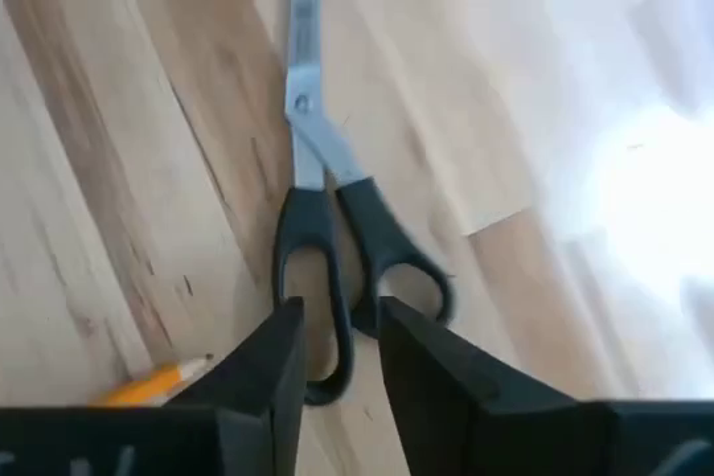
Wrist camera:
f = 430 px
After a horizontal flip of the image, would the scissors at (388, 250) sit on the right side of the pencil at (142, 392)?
no
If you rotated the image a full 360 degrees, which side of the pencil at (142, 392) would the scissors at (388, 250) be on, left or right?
right
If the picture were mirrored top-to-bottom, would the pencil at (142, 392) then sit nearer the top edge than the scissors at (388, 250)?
yes
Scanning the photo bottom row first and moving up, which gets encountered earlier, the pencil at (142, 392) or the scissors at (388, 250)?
the pencil
